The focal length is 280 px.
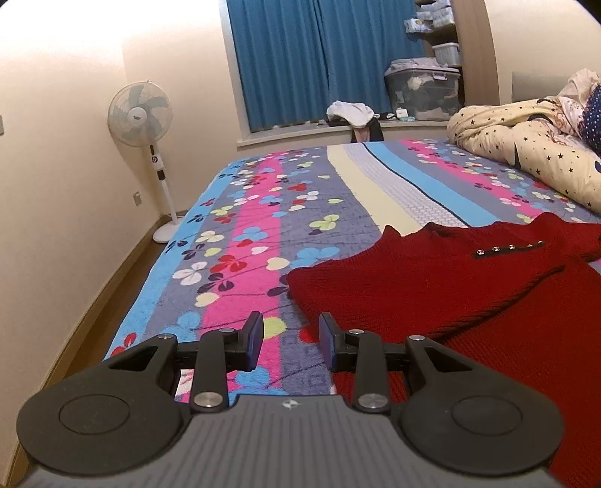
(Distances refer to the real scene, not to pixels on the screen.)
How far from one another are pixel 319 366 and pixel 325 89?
2.542 metres

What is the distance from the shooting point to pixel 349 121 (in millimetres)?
1815

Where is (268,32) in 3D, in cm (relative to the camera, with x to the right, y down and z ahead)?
(-22.2, -198.8, 196.6)

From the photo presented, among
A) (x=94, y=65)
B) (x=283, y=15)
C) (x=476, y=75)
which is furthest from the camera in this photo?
(x=283, y=15)

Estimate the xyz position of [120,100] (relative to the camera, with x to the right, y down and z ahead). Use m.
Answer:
(-1.074, -0.941, 1.310)

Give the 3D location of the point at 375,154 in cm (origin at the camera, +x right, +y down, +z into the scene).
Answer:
(37.1, -43.1, 115.9)

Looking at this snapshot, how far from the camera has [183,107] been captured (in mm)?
1692

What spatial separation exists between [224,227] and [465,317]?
55.0 centimetres

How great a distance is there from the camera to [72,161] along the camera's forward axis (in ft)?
3.497

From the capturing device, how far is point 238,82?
2054mm

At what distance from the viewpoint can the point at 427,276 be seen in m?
0.356

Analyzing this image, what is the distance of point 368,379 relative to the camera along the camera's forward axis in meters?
0.069

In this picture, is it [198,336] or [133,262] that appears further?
[133,262]

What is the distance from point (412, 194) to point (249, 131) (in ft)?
6.621

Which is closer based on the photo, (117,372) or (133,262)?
(117,372)

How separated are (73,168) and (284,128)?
71.46 inches

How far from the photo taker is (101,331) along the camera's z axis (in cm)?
108.0

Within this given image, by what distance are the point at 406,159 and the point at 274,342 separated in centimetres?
101.1

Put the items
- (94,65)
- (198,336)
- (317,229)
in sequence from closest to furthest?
1. (198,336)
2. (317,229)
3. (94,65)

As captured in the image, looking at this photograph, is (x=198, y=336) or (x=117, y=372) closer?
(x=117, y=372)

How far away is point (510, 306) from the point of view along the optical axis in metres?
0.274

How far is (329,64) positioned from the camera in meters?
2.112

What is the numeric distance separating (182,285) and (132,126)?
150.2 centimetres
